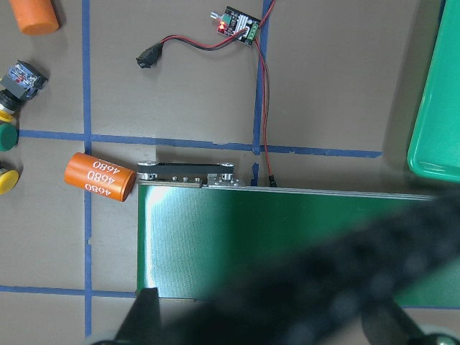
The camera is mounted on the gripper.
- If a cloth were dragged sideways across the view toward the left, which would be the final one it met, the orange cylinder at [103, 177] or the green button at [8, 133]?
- The green button
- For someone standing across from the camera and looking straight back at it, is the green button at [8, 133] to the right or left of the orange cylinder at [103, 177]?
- Right
